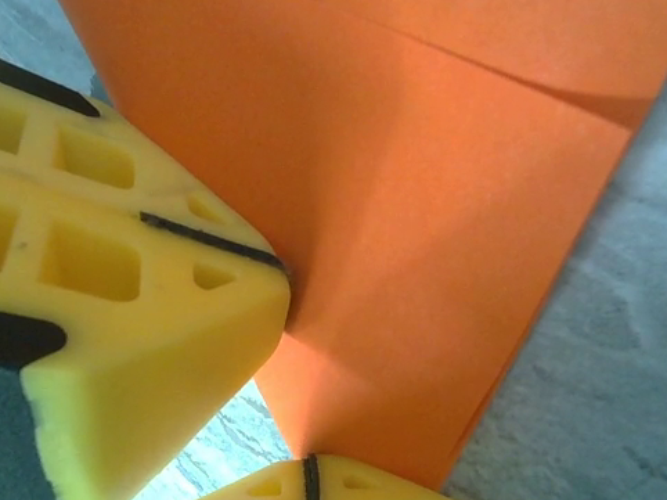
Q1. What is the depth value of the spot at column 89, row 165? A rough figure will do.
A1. 75 millimeters

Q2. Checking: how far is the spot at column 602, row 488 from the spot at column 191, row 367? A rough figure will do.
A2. 51 millimeters

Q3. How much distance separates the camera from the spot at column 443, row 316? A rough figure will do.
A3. 67 millimeters

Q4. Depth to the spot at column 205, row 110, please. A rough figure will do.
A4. 78 millimeters

